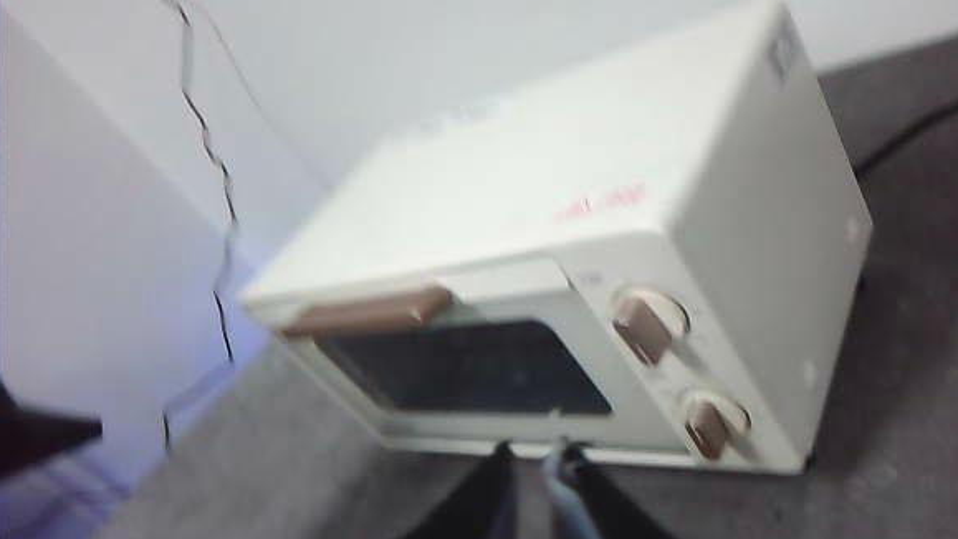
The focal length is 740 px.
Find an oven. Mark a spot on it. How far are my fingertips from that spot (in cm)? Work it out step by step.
Where the fingertips would meet: pixel (545, 494), depth ≈ 12.3 cm
Oven: pixel (576, 252), depth ≈ 33.9 cm
Ahead = object depth - fingertip depth = 33.9 - 12.3 = 21.6 cm
Right of the fingertips ≈ 1.6 cm
Down from the fingertips ≈ -5.8 cm
Straight-line distance = √(ahead² + right² + down²) = √(21.6² + 1.6² + (-5.8)²) = 22.4 cm
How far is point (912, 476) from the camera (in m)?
0.390
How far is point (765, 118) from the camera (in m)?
0.383
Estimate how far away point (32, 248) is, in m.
1.138
